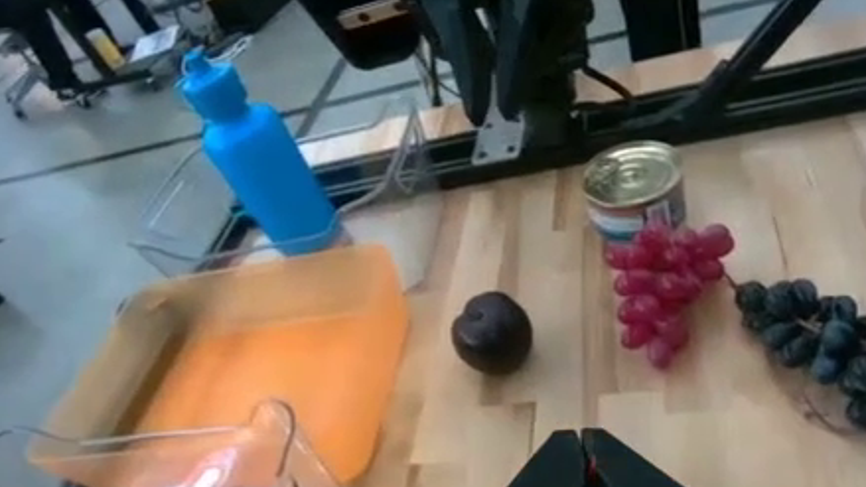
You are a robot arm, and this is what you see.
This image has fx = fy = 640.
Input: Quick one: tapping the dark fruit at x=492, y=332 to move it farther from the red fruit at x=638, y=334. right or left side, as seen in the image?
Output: right
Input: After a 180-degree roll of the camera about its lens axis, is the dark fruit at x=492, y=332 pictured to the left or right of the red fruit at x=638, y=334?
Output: right
